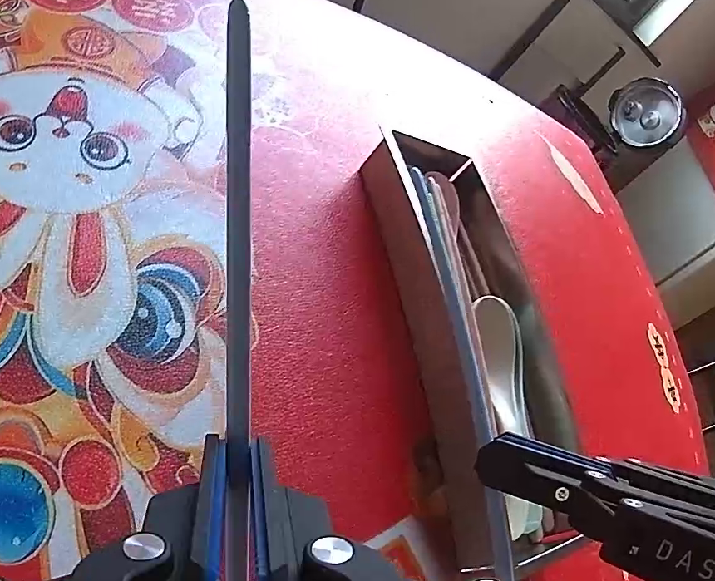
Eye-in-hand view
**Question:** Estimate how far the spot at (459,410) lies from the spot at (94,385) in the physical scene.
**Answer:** About 7.1 inches.

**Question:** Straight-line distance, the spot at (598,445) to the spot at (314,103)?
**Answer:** About 13.9 inches.

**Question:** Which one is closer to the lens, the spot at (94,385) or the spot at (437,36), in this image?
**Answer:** The spot at (94,385).

